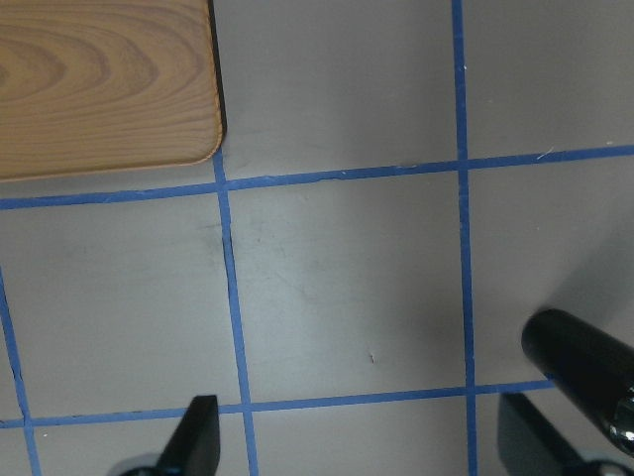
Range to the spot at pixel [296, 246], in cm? approx. 46.6 cm
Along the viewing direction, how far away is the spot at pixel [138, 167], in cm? approx. 45.2 cm
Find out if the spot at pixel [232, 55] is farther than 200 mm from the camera yes
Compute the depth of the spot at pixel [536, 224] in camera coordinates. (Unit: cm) approx. 46.2 cm
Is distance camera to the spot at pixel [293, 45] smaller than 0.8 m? yes
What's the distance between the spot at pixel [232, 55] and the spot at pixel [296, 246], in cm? approx. 19.5 cm
